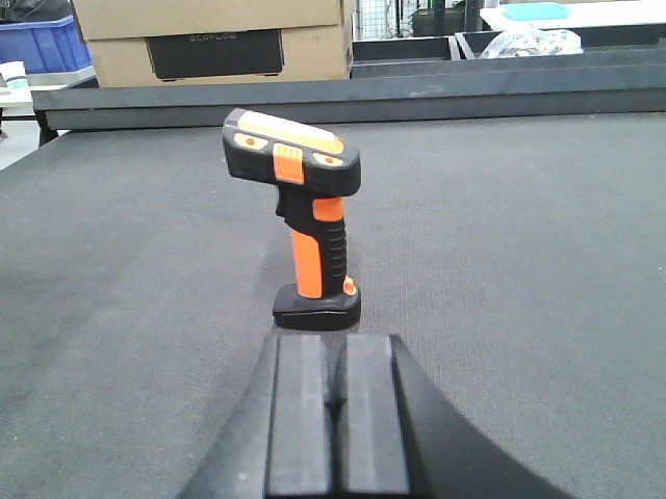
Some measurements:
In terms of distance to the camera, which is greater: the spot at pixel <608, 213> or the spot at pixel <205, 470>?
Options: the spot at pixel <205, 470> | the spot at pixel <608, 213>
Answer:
the spot at pixel <608, 213>
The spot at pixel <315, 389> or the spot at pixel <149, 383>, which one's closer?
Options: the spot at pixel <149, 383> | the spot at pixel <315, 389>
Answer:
the spot at pixel <315, 389>
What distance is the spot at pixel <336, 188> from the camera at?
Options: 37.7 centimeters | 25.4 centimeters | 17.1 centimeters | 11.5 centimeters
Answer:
37.7 centimeters
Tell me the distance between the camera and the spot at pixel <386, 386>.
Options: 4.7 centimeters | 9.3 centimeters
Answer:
9.3 centimeters
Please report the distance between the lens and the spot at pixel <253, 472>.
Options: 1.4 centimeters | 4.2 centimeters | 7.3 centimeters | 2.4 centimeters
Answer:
7.3 centimeters
